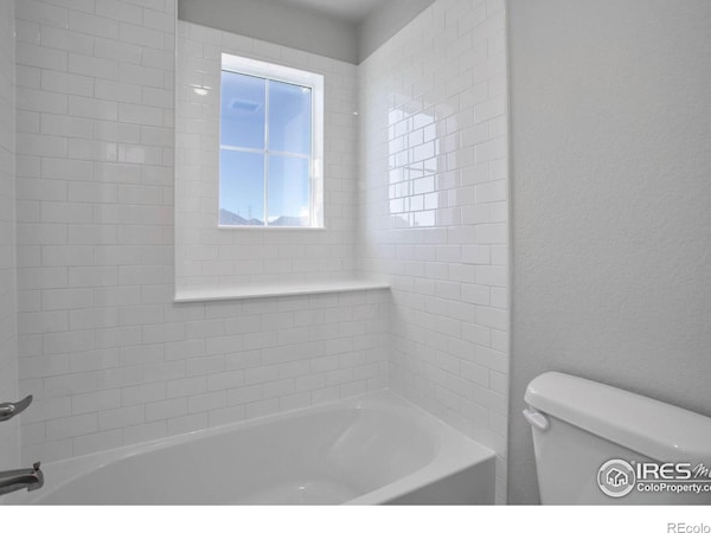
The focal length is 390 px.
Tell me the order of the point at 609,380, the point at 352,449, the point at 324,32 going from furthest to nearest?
1. the point at 324,32
2. the point at 352,449
3. the point at 609,380

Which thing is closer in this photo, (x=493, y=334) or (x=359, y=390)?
(x=493, y=334)

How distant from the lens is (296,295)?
2032mm

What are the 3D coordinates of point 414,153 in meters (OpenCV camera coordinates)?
(0.31, -0.59, 2.06)

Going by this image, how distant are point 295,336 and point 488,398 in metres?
0.98

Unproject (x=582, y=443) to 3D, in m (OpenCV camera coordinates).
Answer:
(0.66, 0.51, 1.12)

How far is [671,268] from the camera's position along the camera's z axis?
110 cm

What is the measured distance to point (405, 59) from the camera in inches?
83.8

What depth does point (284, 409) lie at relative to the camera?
6.69 ft

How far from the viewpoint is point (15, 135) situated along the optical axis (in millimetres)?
1542

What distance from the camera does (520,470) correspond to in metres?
1.53

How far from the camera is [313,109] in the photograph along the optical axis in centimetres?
260

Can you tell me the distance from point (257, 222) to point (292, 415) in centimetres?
116

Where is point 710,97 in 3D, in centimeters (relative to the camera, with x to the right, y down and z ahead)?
(94, -44, 102)

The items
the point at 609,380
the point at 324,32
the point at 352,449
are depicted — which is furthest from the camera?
the point at 324,32

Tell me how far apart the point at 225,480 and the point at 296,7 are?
8.63 ft

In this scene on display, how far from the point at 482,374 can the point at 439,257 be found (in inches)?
22.7

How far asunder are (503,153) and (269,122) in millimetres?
1542

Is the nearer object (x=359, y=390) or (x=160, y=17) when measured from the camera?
(x=160, y=17)

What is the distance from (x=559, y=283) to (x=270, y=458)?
1543mm

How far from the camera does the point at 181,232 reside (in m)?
2.17

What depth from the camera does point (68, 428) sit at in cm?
163
